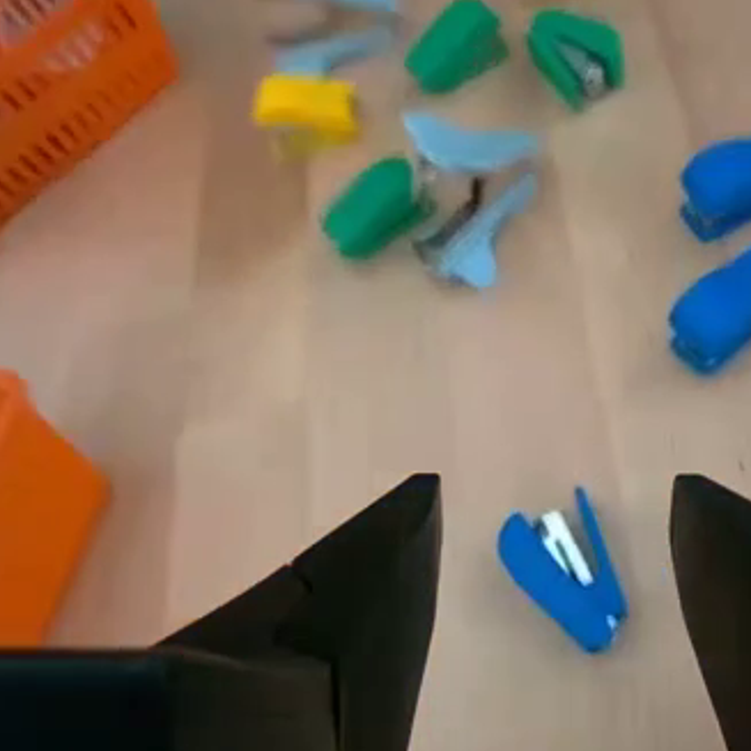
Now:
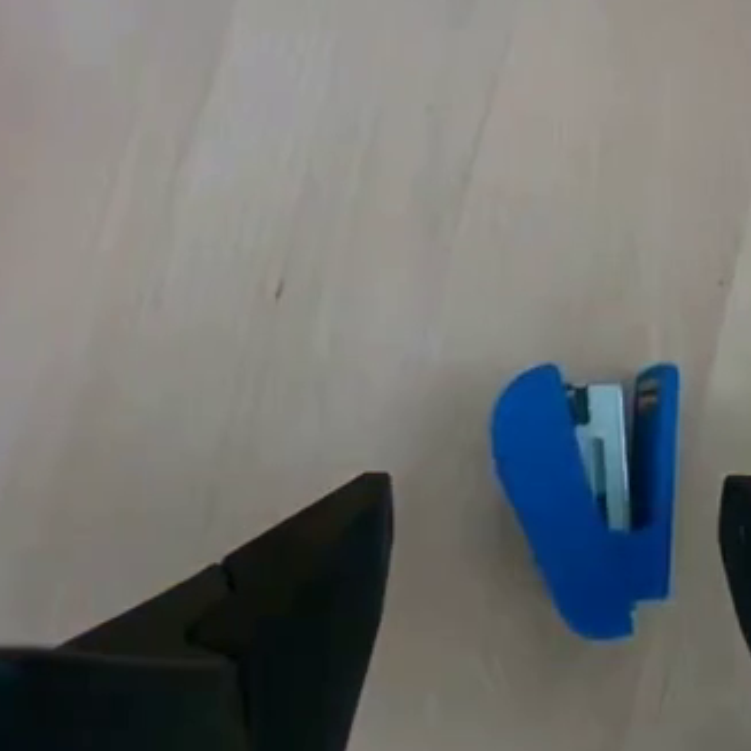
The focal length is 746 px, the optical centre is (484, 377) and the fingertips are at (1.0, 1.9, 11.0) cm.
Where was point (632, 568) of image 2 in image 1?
[601, 603]
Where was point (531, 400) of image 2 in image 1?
[512, 531]
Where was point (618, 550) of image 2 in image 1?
[590, 595]
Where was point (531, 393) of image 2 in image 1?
[511, 527]
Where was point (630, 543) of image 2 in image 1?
[595, 590]
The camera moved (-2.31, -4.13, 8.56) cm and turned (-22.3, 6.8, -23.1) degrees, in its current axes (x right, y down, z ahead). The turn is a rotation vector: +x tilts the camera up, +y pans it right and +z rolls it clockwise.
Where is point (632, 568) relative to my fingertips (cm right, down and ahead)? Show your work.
Same point in image 1: (601, 603)
Lens distortion: small
With the camera's turn undone = (601, 603) rotated by (22.3, -6.8, 23.1) degrees = (473, 321)
Shift in y = 321 - 568 = -247 px
Pixels from centre = 321 - 377 = -56 px
Depth = (focal length * move down - pixels from centre * move ahead) / shift = (746 * (-4.13) - (-56) * 8.56) / (-247) = (-3080.98 - (-479.36)) / (-247) = -2601.62 / (-247) = 10.5 cm
Right of the camera = (x - centre x) * depth / focal length = (632 - 484) * 10.5 / 746 = 2.1 cm
Down from the camera = (y - centre y) * depth / focal length = (568 - 377) * 10.5 / 746 = 2.7 cm
Offset = (right, down, depth) - fingertips = (2.1, 2.7, 10.5) - (1.0, 1.9, 11.0) = (1.1, 0.8, -0.5) cm
Between the fingers? yes
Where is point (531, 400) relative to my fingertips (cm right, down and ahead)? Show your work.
Same point in image 1: (512, 531)
Lens distortion: small
With the camera's turn undone = (512, 531) rotated by (22.3, -6.8, 23.1) degrees = (420, 225)
Shift in y = 225 - 400 = -175 px
Pixels from centre = 225 - 377 = -152 px
Depth = (focal length * move down - pixels from centre * move ahead) / shift = (746 * (-4.13) - (-152) * 8.56) / (-175) = (-3080.98 - (-1301.12)) / (-175) = -1779.86 / (-175) = 10.2 cm
Right of the camera = (x - centre x) * depth / focal length = (531 - 484) * 10.2 / 746 = 0.6 cm
Down from the camera = (y - centre y) * depth / focal length = (400 - 377) * 10.2 / 746 = 0.3 cm
Offset = (right, down, depth) - fingertips = (0.6, 0.3, 10.2) - (1.0, 1.9, 11.0) = (-0.4, -1.6, -0.8) cm
Between the fingers? maybe
